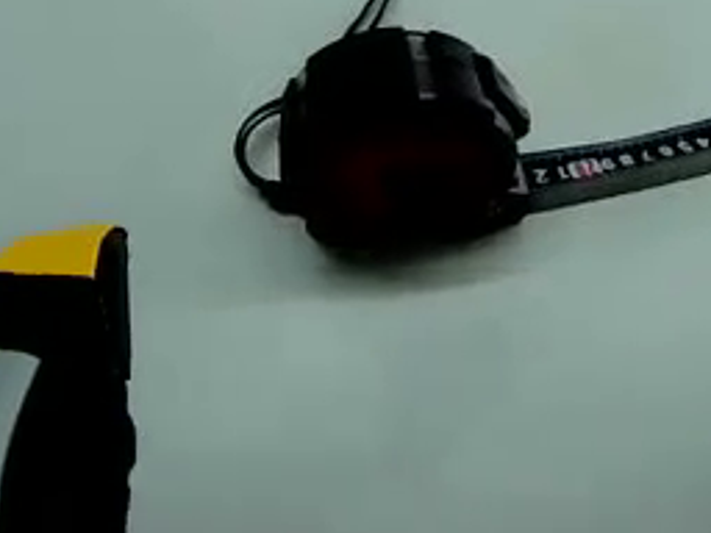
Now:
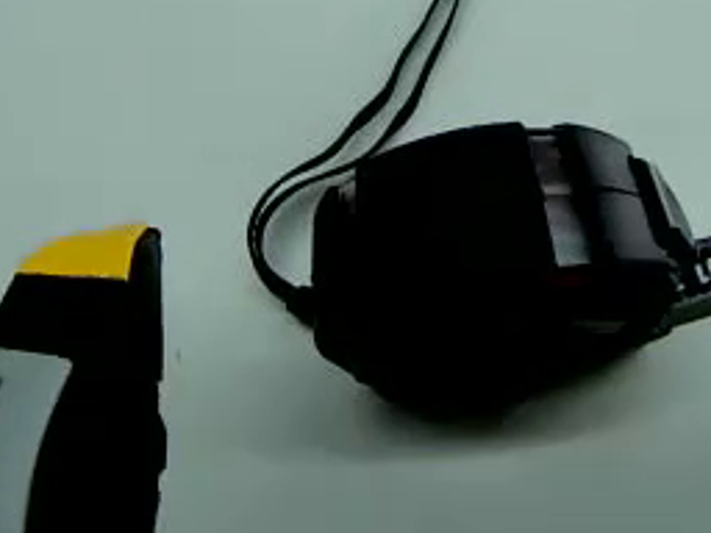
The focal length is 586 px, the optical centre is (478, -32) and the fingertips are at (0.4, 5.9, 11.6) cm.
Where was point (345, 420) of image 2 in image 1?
[309, 272]
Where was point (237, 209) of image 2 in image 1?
[224, 136]
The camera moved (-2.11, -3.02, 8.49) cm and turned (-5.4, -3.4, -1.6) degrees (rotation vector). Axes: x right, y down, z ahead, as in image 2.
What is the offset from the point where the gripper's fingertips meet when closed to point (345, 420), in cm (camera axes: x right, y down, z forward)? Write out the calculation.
Same point in image 1: (309, 272)
Lens distortion: too large to triangulate
Depth by eye: about 12.5 cm
Right of the camera: about -3.7 cm
Down from the camera: about 12.7 cm
From the fingertips = (right, down, depth) - fingertips = (-3.7, 12.7, 12.5) - (0.4, 5.9, 11.6) = (-4.1, 6.8, 0.9) cm
Would closing now pinch that exact spot? no
